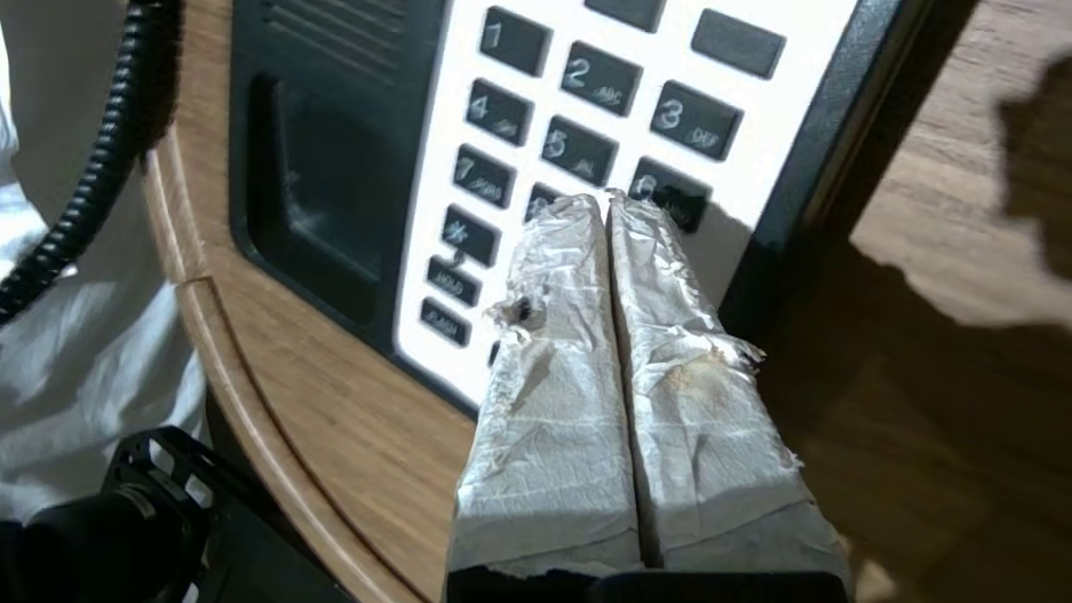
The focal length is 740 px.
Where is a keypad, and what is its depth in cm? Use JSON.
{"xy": [598, 79], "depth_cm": 13.2}
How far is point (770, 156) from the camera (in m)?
0.120
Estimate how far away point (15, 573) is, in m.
0.452
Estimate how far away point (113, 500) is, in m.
0.516
